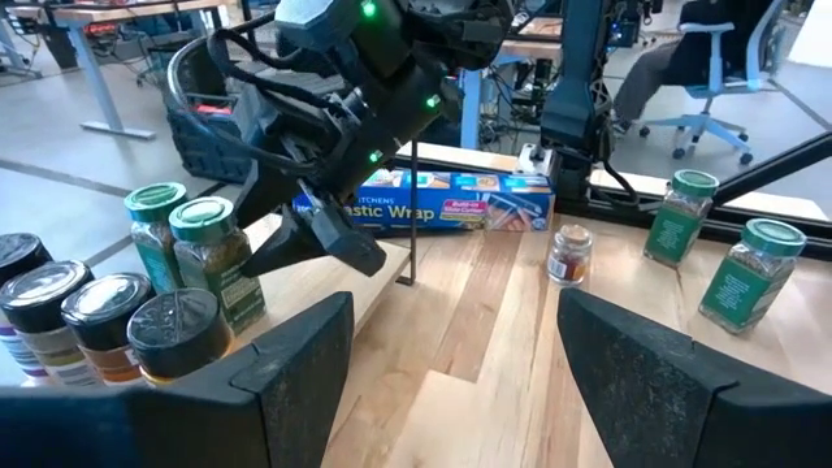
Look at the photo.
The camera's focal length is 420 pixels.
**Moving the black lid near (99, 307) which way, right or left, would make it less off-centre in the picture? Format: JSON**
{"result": "right"}

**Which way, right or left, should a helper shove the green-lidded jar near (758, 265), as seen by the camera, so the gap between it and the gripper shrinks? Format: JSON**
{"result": "left"}

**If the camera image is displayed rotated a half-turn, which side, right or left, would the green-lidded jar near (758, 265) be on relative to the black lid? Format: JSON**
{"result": "left"}

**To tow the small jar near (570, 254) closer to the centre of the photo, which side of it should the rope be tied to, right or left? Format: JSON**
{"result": "left"}

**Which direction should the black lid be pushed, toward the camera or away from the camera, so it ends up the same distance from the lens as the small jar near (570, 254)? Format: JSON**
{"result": "away from the camera"}

